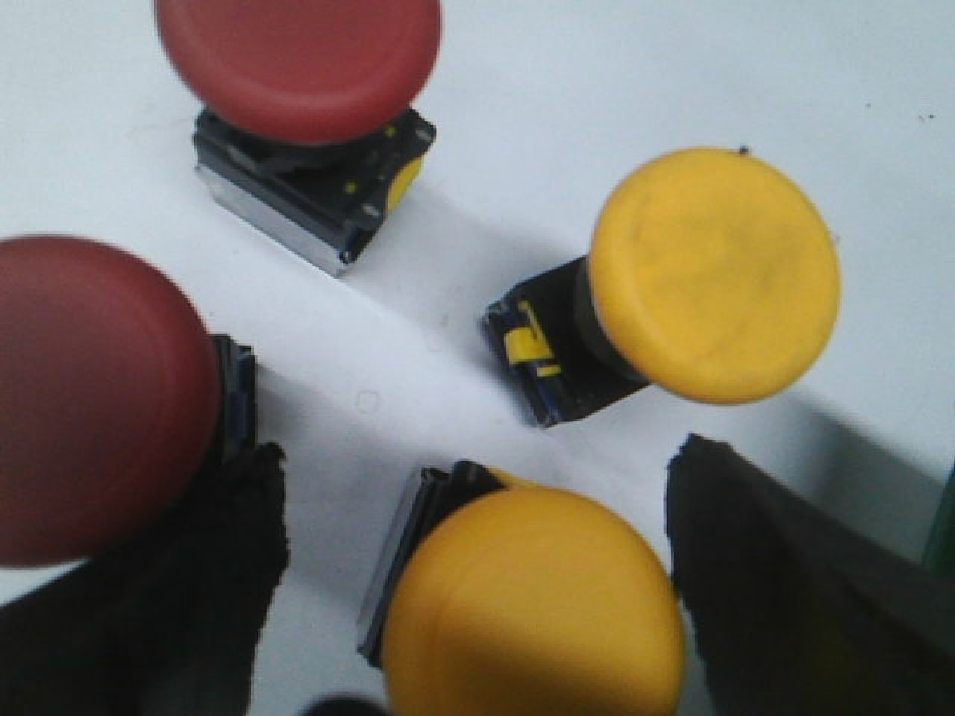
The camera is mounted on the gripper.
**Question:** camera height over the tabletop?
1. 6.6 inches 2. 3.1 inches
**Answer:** 1. 6.6 inches

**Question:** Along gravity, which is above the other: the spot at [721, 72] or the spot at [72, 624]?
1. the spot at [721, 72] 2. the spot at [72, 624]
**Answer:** 2. the spot at [72, 624]

